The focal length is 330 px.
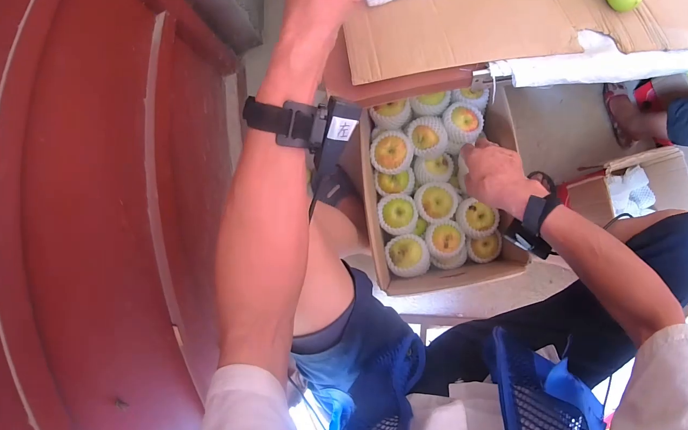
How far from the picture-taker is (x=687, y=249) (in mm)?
237

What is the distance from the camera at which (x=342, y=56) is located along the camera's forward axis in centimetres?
41.3

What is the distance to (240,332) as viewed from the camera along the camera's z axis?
0.885 ft

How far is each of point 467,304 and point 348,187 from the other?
41.1 centimetres

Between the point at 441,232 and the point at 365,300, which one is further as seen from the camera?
the point at 441,232

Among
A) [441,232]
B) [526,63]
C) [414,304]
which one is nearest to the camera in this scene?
[526,63]

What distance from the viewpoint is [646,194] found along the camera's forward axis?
1.915 ft

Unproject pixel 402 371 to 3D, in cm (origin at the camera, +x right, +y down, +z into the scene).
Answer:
(6.8, 20.5, 39.7)

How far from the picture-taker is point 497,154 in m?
0.432

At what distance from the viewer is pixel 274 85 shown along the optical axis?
234 millimetres

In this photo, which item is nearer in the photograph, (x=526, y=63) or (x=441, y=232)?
(x=526, y=63)

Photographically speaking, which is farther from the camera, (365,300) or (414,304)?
(414,304)

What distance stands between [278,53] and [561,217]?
0.347m

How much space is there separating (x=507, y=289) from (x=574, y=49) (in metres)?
0.594

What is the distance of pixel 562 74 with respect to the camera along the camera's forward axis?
35.5 centimetres

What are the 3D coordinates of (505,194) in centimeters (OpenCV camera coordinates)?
(19.9, -2.6, 37.8)

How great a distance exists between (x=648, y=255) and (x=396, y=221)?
448 mm

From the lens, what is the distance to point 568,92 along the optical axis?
70.1cm

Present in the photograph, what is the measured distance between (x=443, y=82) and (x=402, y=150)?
205 mm

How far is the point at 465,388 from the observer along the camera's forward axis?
1.182 ft

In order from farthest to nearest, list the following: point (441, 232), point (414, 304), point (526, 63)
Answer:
point (414, 304) → point (441, 232) → point (526, 63)

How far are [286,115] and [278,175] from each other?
0.155 ft

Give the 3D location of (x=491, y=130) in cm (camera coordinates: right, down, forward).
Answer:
(30.1, -17.8, 62.4)
